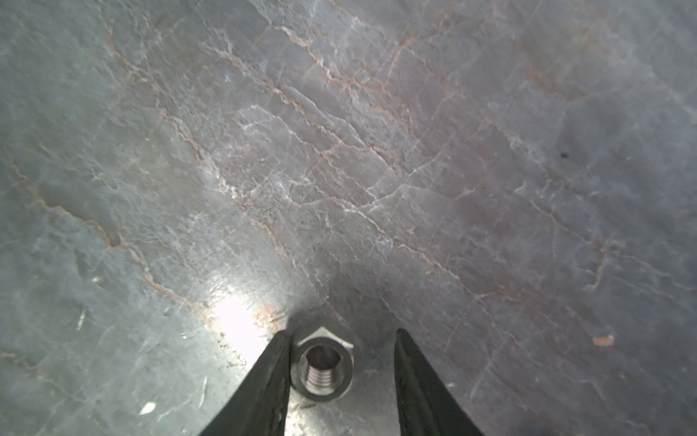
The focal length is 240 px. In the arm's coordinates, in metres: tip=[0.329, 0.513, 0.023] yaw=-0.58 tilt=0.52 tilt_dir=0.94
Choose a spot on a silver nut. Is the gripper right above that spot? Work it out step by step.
Silver nut: at (323, 368)
Spot straight below the gripper: (344, 350)
Gap right in the picture: about -0.008 m
Gap up in the picture: about -0.009 m
Picture right, in the arm's axes = (cos(yaw), sin(yaw)) = (cos(-0.58), sin(-0.58)) = (0.836, -0.548)
Picture up, in the arm's axes = (-sin(yaw), cos(yaw)) = (0.548, 0.836)
Move = gap right * picture right + gap up * picture up = -0.008 * (0.836, -0.548) + (-0.009) * (0.548, 0.836) = (-0.012, -0.003) m
Target = tip + move = (0.329, 0.513) + (-0.012, -0.003) = (0.317, 0.510) m
Length of the move = sqrt((-0.012)^2 + (-0.003)^2) = 0.012 m
Lined up (within 0.02 m)? 0.012 < 0.02, so yes
